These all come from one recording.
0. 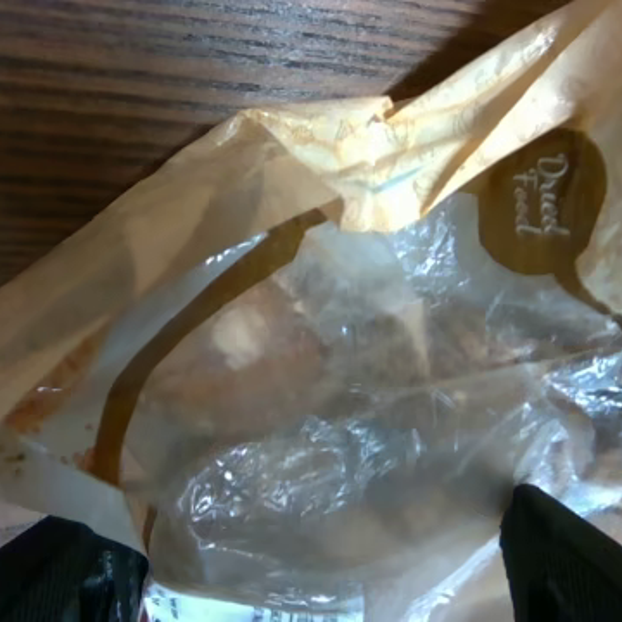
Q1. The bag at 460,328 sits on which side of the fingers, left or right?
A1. Right

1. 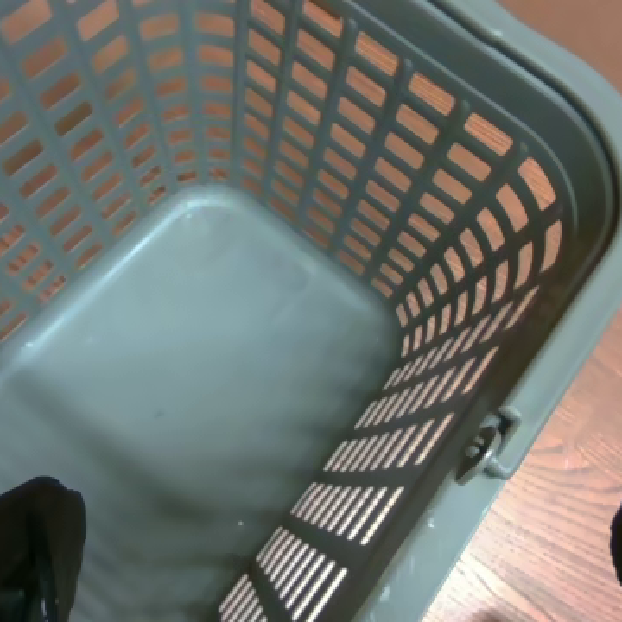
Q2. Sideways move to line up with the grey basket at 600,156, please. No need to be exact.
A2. 10cm to the right

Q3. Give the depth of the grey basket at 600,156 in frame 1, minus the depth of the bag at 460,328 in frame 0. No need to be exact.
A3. 11cm

